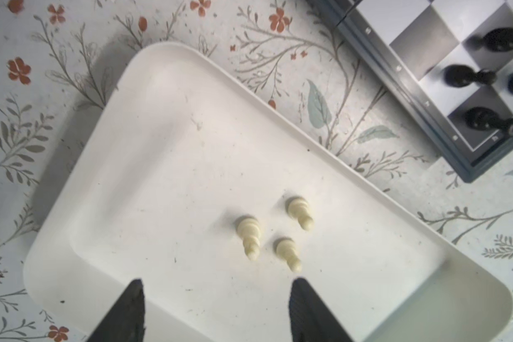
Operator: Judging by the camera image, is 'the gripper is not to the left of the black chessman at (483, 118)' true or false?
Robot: false
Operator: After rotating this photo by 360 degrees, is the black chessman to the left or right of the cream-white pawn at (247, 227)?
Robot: right
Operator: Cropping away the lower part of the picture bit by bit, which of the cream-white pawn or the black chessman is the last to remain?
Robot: the black chessman
